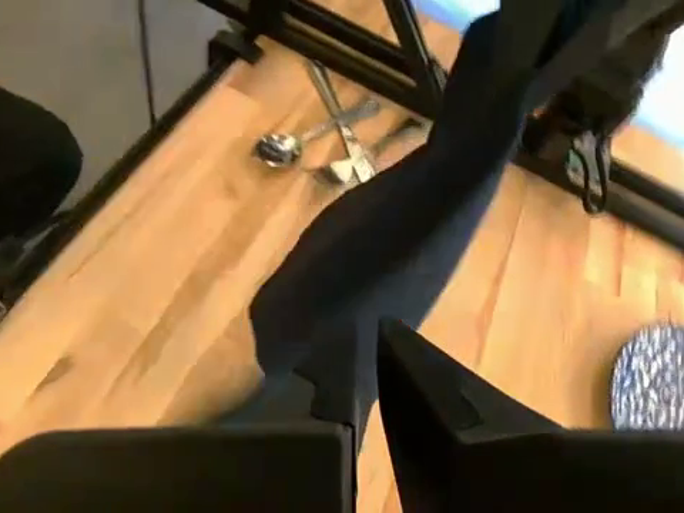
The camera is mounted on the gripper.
the point at column 228, row 338 distance from lens (centimetres):
37
direct distance the point at column 607, row 117–the point at column 228, row 338 (centimetres):
43
estimated 3D distance, the point at column 432, row 26 to the point at column 372, row 161 (centimetres):
26
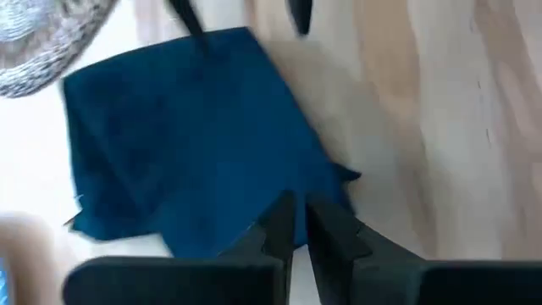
the point at column 329, row 89 distance from lens (centimetres):
16
direct distance the point at column 126, row 221–the point at column 434, row 149 (centimetres):
20
estimated 3D distance, the point at column 309, row 45 to the point at column 110, row 207 (centimetres):
18
